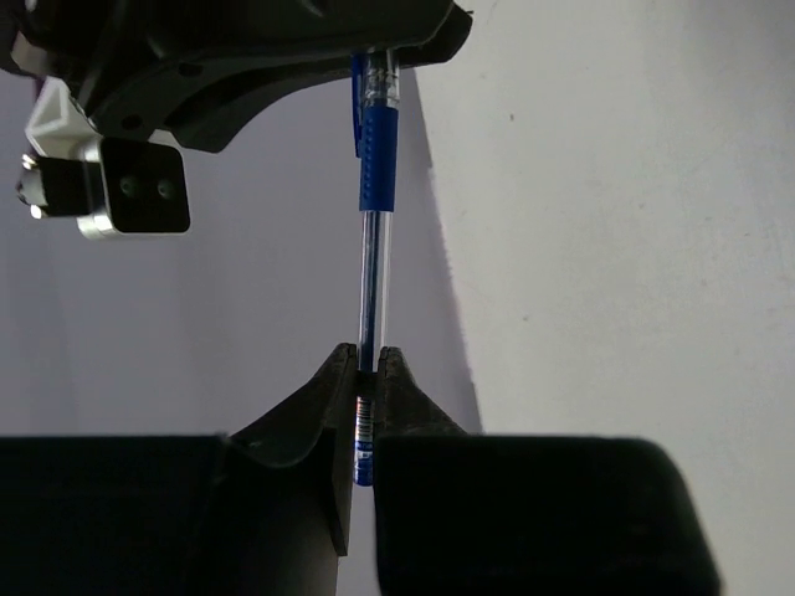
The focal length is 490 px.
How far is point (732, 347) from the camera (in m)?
0.295
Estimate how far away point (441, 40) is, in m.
0.132
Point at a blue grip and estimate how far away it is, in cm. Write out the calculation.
Location: (379, 127)
Endpoints: (376, 210), (380, 107)
Apparent span = √((380 - 376)² + (210 - 107)²) = 103 px
Actual span ≈ 2.8 cm
Depth = focal length × actual span / apparent span = 490 × 2.8 / 103 = 13.3 cm
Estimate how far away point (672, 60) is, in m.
0.300
